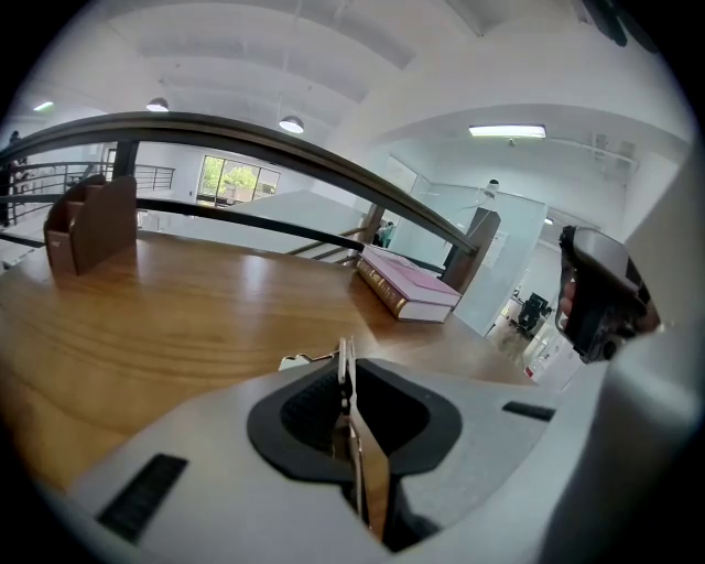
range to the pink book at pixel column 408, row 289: 29 cm.
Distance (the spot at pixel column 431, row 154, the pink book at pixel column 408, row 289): 459 cm.
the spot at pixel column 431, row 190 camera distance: 354 cm.
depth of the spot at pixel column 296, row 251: 189 cm.
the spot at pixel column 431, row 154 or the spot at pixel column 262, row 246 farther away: The spot at pixel column 431, row 154.
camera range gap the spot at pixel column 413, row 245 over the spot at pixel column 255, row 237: 216 cm.
